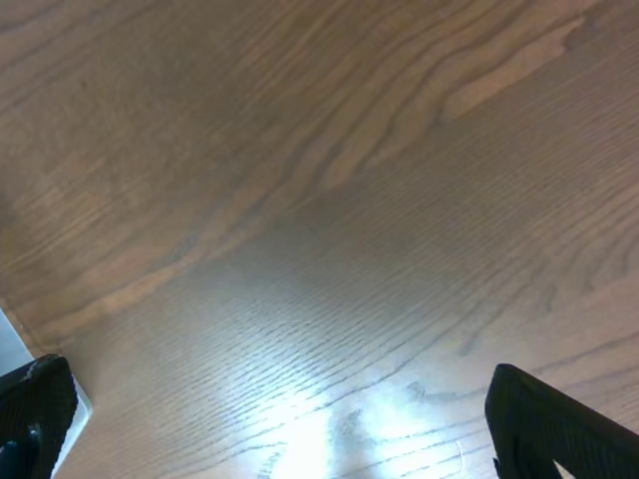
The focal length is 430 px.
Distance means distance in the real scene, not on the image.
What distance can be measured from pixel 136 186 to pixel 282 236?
5.05 inches

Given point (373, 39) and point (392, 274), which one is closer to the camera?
point (373, 39)

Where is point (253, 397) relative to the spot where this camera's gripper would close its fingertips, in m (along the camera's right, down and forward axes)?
(-0.049, 0.106, 0.285)

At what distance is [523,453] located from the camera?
87mm

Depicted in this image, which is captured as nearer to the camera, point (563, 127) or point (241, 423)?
point (563, 127)

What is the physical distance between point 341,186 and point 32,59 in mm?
270

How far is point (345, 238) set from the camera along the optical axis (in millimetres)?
358

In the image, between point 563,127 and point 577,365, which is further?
point 577,365

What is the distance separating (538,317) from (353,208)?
17.9 centimetres

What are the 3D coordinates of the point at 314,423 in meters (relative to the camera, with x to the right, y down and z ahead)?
(-0.005, 0.164, 0.386)

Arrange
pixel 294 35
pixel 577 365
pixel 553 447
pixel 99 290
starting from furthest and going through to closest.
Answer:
pixel 577 365 > pixel 99 290 > pixel 294 35 > pixel 553 447

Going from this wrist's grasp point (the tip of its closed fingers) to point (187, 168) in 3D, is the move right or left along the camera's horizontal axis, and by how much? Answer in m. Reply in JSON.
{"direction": "left", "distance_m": 0.098}

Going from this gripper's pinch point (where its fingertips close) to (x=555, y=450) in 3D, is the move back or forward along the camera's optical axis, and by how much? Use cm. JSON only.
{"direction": "back", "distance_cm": 1.7}

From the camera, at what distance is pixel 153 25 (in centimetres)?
32.4

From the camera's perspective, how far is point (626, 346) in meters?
0.383

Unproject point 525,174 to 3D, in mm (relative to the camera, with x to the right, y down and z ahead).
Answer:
(160, -51, 355)

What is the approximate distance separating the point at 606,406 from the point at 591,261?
0.422 feet

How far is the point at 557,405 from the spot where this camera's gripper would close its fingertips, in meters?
0.053

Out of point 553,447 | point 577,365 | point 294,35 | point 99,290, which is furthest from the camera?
point 577,365

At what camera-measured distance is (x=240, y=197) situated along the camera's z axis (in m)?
0.349

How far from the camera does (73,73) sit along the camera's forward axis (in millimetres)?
327

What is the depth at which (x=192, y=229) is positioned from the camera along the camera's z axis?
35.2 centimetres

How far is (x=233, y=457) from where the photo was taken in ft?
1.276

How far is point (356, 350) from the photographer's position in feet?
1.232

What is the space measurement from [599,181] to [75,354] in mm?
462

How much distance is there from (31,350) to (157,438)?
14.0 centimetres

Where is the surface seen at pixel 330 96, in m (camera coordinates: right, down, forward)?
(0.008, -0.112, 0.339)
